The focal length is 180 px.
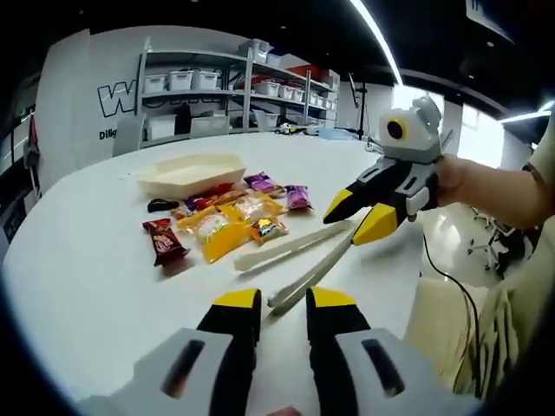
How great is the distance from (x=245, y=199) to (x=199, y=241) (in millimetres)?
82

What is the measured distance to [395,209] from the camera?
0.145 metres

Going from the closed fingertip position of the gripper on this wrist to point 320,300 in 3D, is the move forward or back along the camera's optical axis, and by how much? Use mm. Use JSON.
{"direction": "back", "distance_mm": 31}

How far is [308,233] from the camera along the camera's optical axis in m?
0.185

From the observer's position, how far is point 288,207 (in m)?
0.240

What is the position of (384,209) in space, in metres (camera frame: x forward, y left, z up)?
(0.151, -0.096, -0.001)

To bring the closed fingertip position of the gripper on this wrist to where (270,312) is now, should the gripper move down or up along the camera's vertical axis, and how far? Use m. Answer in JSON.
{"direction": "down", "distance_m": 0.022}

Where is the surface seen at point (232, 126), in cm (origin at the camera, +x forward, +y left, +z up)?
(262.1, 76.5, 129.7)

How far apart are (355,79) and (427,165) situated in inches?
231.01

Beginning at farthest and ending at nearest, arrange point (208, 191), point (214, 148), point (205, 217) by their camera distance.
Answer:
point (214, 148) > point (208, 191) > point (205, 217)

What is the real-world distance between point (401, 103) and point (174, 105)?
5.498 metres

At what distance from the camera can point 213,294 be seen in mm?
121

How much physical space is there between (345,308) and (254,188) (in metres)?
0.236

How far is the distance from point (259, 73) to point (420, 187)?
11.332ft

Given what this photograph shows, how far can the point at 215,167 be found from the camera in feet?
1.280

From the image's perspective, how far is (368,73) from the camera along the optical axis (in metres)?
3.718

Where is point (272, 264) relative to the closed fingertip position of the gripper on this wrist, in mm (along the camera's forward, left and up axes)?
(32, 5, 0)

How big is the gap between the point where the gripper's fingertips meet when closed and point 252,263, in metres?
0.033

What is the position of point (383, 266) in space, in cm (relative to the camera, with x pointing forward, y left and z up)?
(15.5, -10.2, -5.8)

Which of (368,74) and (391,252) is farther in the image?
(368,74)

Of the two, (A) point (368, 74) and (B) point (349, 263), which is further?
(A) point (368, 74)

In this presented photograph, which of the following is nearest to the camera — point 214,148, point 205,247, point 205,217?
point 205,247

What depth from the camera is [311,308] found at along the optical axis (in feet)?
0.288

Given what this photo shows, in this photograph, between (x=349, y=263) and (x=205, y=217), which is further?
(x=205, y=217)

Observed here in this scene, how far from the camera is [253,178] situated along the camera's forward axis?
0.306 metres

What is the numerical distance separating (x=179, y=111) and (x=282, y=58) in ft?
8.486

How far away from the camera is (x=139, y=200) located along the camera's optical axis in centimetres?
24.5
